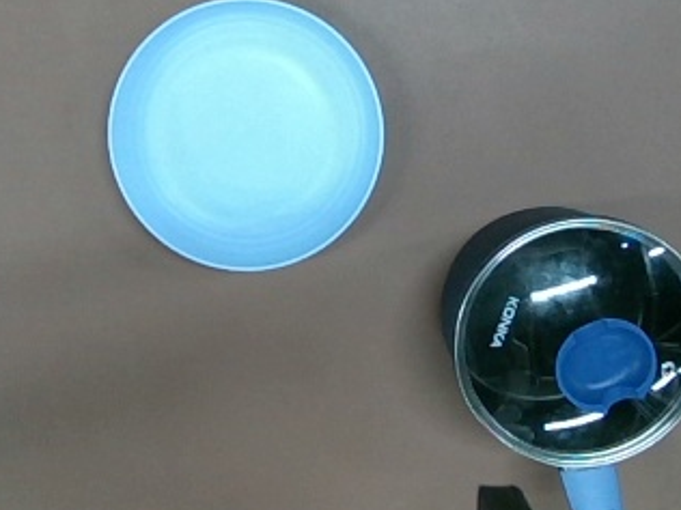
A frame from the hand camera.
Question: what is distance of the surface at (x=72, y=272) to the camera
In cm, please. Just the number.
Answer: 63.3

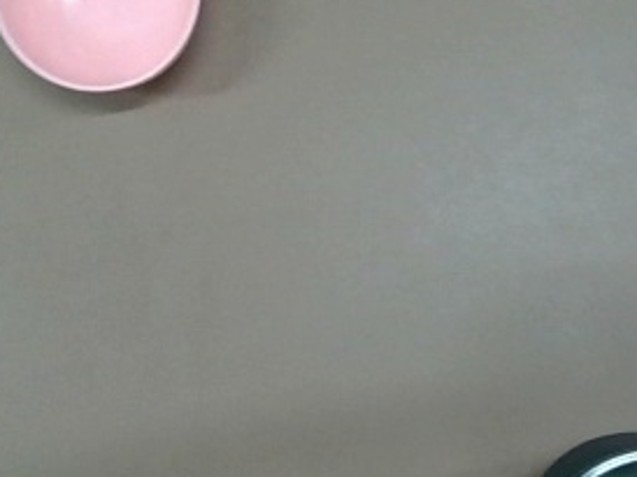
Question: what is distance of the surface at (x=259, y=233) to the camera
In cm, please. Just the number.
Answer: 64.9

